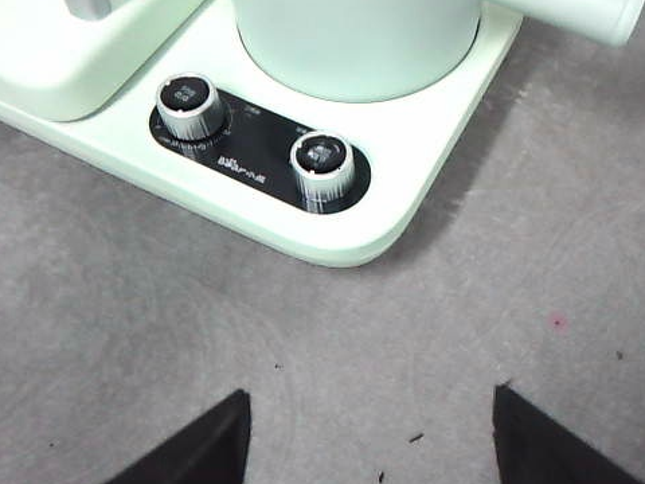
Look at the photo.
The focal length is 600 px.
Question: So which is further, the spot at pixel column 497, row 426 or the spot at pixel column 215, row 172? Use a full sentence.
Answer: Of the spot at pixel column 497, row 426 and the spot at pixel column 215, row 172, the one sitting further away is the spot at pixel column 215, row 172.

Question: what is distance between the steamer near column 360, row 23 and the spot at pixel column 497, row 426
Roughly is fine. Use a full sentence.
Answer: The distance separating the steamer near column 360, row 23 and the spot at pixel column 497, row 426 is roughly 24 cm.

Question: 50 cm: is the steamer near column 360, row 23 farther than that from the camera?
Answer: no

